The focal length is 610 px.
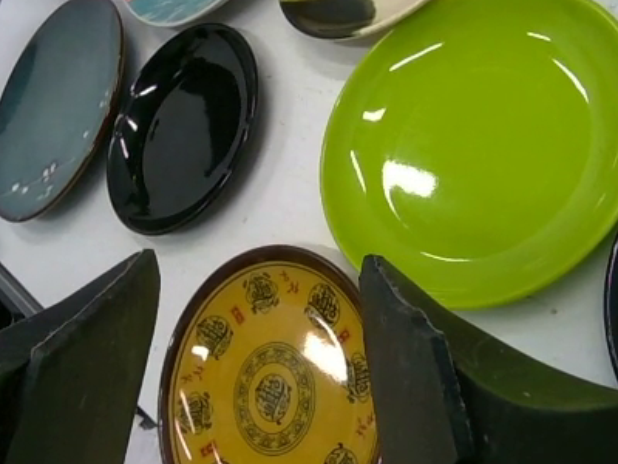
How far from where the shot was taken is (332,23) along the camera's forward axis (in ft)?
1.08

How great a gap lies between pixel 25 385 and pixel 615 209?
205 mm

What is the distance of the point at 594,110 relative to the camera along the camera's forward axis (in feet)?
0.79

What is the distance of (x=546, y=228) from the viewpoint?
0.794 ft

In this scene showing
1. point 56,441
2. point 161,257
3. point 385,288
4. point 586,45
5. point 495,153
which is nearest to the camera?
point 56,441

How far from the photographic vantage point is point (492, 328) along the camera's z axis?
253 millimetres

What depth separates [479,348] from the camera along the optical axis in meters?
0.09

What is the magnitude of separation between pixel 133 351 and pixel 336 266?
6.84 inches

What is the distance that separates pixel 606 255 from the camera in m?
0.23

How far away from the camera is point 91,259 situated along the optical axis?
1.502 ft

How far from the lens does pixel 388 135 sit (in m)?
0.30

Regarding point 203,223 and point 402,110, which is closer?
point 402,110

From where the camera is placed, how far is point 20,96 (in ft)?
1.88

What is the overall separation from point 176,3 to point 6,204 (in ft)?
0.80

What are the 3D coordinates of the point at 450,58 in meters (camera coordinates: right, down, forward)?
(0.067, -0.083, 0.287)

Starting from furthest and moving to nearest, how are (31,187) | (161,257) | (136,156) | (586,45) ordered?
1. (31,187)
2. (136,156)
3. (161,257)
4. (586,45)

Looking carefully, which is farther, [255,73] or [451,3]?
[255,73]

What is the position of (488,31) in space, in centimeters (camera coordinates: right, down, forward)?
(8.3, -9.2, 27.6)

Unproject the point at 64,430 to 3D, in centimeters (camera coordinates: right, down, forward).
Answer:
(-3.5, 2.8, 8.7)

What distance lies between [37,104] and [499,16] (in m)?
0.45

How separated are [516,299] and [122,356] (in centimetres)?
16.3

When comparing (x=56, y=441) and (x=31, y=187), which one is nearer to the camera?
(x=56, y=441)

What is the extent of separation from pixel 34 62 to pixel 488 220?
0.49 m
